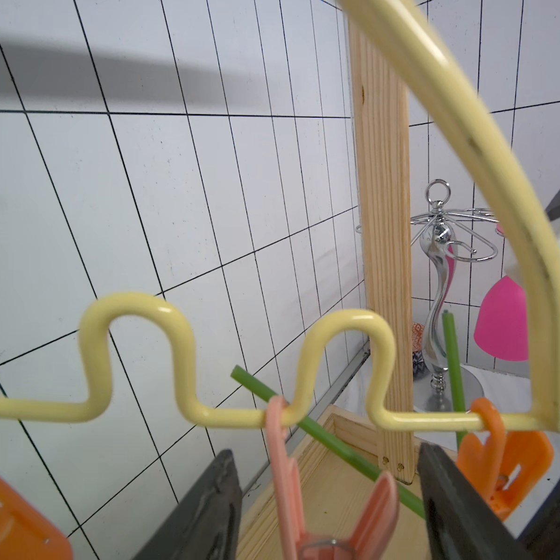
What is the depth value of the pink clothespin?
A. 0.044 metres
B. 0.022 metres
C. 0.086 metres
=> C.
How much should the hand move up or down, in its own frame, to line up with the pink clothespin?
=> 0.007 metres down
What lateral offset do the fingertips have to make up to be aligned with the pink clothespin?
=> 0.015 metres to the right
